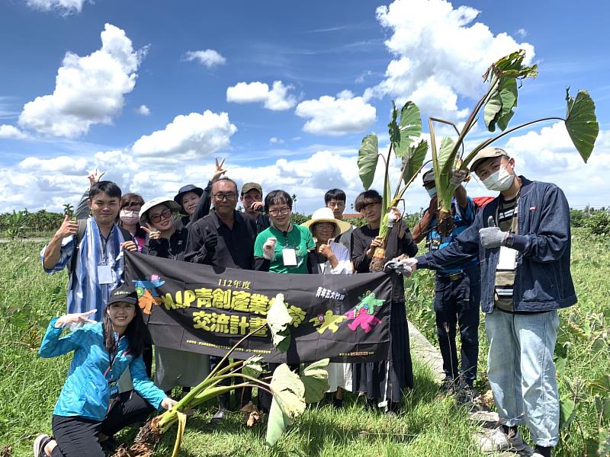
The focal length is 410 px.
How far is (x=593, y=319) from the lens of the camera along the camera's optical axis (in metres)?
4.74

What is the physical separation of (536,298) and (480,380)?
7.06 feet

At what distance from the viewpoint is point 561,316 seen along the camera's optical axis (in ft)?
17.8

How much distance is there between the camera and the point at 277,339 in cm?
312

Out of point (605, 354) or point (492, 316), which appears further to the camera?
point (605, 354)

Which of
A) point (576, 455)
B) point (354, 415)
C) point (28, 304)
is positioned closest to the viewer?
point (576, 455)

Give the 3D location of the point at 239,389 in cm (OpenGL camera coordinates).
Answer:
(-65, -159, -399)

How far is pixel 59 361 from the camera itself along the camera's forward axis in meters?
4.32

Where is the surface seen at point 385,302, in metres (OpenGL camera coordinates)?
(0.71, -0.65, -3.57)

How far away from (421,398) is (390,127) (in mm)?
2565

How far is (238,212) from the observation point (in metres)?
4.08

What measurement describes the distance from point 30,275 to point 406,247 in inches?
312

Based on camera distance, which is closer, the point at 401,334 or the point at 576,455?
the point at 576,455

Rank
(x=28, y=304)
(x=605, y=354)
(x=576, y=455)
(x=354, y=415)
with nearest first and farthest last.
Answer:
(x=576, y=455) < (x=354, y=415) < (x=605, y=354) < (x=28, y=304)

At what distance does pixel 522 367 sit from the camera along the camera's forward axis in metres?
2.83

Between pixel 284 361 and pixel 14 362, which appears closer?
pixel 284 361

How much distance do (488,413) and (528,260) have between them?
67.0 inches

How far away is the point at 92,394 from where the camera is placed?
2.88 metres

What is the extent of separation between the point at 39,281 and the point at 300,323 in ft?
21.1

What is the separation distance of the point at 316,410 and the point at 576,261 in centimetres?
995

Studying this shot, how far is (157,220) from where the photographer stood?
13.6 feet

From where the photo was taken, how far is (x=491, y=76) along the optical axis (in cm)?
332

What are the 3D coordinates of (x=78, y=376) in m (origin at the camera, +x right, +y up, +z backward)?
(-1.63, -1.07, -2.93)
